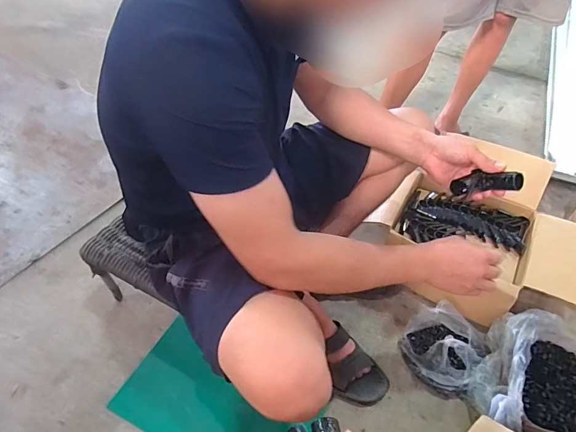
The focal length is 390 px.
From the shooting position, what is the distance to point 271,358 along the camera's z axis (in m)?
0.45

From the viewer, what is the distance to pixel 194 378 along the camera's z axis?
0.85 metres

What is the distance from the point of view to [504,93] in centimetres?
167.0

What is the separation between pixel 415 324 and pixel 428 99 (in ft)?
3.37

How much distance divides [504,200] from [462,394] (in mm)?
516

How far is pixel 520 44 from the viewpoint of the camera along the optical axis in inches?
80.55

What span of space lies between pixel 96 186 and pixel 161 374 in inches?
28.09

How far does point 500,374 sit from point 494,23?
98.4 cm

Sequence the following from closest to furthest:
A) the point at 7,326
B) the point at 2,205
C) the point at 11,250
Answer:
the point at 7,326 → the point at 11,250 → the point at 2,205

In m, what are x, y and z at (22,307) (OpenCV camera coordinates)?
(-0.649, 0.223, 0.964)

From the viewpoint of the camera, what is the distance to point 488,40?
1.21 m

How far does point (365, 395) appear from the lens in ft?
2.64

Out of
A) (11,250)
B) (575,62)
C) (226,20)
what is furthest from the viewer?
(575,62)

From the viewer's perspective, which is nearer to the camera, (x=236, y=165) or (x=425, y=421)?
(x=236, y=165)

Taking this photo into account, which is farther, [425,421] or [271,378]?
[425,421]

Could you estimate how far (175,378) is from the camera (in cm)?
84.8

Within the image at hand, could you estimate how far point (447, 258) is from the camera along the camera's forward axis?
616 mm

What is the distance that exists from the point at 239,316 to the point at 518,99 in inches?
64.09

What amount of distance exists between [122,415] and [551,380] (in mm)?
863

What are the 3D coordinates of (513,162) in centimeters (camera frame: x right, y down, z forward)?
(61.3, -14.5, 107.2)

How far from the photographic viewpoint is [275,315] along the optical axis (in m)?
0.48

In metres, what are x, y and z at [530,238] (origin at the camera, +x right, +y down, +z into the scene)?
(0.594, 0.055, 0.969)

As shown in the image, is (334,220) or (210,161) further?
(334,220)
